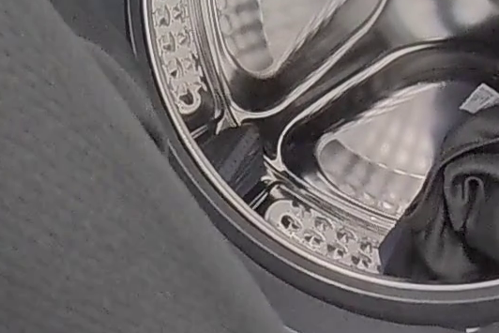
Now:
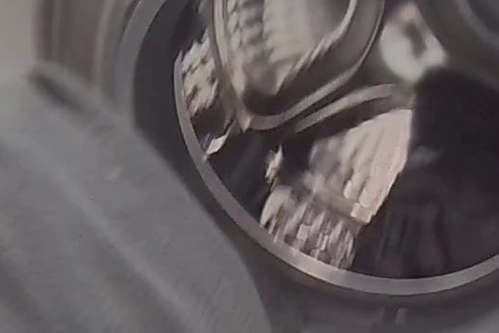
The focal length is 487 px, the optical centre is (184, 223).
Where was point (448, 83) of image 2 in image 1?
[484, 42]
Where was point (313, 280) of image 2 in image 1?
[337, 291]
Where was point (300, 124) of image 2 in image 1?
[304, 109]
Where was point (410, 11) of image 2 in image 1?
out of view
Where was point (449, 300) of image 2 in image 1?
out of view
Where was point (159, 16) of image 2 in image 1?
out of view
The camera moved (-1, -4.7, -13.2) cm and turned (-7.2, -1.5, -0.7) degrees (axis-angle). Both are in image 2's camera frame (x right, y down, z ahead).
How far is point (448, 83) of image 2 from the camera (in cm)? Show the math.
Same point in image 1: (484, 42)
Lens distortion: too large to triangulate
Estimated depth ≈ 45.5 cm
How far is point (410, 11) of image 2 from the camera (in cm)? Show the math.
Same point in image 1: out of view, so can't triangulate
Estimated depth ≈ 43.5 cm
